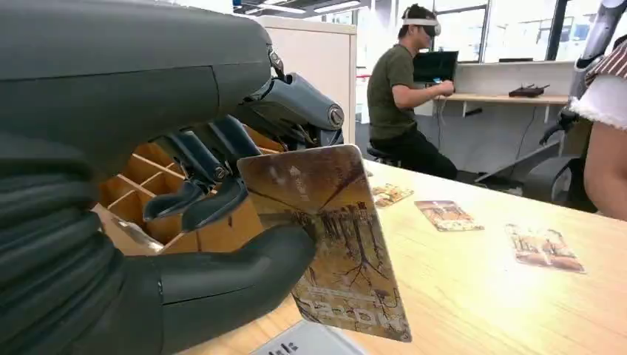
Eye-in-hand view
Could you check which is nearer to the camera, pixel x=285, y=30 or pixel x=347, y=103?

pixel x=285, y=30

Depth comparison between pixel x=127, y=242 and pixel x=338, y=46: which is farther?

pixel x=338, y=46

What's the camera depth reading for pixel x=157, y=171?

27.3 cm

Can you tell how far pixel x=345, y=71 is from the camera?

55.1 cm

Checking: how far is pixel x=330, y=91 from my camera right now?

54.3 cm

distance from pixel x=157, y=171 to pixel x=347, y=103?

37.7 cm

